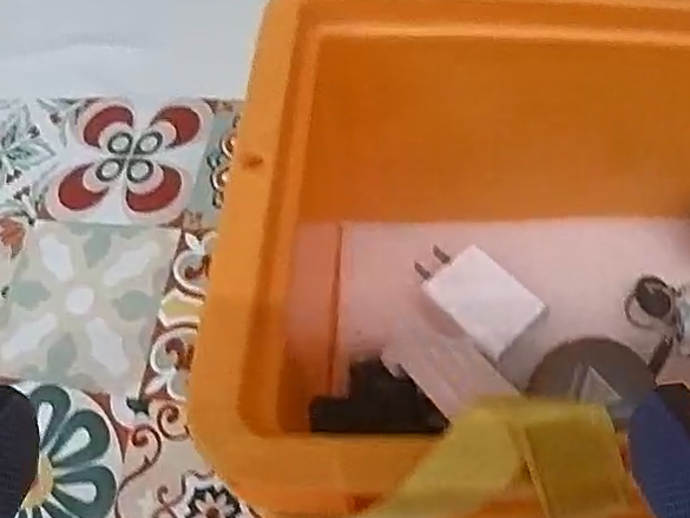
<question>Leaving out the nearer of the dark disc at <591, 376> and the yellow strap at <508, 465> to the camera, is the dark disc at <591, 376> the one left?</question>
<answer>Yes</answer>
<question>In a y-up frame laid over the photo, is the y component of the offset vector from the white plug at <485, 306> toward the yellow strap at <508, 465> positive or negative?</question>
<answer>Negative</answer>
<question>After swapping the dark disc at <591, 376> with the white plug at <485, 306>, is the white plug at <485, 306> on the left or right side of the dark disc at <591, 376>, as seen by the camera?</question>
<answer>Right</answer>
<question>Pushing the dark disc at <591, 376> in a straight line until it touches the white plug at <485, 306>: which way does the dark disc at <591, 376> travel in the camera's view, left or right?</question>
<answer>Left</answer>
